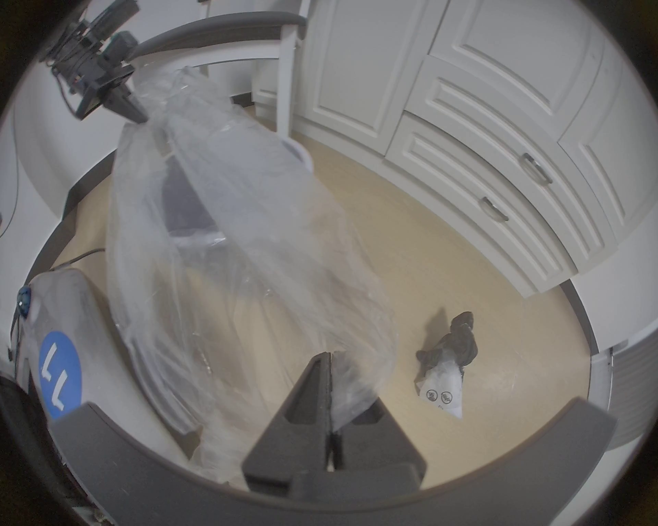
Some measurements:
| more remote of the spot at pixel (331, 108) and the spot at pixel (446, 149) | The spot at pixel (331, 108) |
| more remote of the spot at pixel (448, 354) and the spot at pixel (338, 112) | The spot at pixel (338, 112) |
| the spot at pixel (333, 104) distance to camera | 52 centimetres |
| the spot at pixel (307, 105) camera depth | 57 centimetres |
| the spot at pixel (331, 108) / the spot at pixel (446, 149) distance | 43 centimetres |
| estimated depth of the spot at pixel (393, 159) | 54 centimetres |
